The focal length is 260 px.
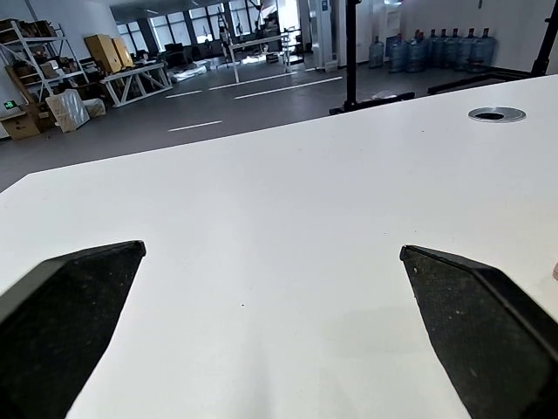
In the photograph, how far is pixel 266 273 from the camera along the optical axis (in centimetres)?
19.2

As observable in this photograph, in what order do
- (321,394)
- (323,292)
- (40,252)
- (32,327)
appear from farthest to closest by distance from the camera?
1. (40,252)
2. (323,292)
3. (321,394)
4. (32,327)

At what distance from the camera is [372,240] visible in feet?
0.655

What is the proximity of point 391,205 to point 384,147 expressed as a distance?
126 millimetres

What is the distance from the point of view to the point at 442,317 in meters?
0.074

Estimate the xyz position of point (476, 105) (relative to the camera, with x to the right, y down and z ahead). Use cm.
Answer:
(28.1, -17.6, 37.7)

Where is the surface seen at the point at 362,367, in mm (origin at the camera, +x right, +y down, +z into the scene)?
(41, 68, 131)

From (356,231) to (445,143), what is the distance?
187 millimetres

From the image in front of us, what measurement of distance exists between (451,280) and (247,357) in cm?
11.3

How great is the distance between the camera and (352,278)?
0.175 metres

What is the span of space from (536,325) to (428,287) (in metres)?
0.031

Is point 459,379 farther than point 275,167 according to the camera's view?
No

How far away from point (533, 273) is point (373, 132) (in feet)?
0.857

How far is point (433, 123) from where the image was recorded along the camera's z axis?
353mm

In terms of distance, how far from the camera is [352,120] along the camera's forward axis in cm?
41.2

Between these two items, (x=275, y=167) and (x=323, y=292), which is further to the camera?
(x=275, y=167)

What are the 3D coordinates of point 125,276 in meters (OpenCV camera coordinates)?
(-0.050, 0.015, 0.087)

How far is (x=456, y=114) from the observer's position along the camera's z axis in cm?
36.1

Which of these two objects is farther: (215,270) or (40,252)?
(40,252)

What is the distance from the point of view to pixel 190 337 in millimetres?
162

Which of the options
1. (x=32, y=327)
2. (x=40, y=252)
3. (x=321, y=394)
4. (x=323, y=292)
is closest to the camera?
(x=32, y=327)

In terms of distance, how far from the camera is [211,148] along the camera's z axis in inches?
16.44

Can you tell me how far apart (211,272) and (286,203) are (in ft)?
0.334
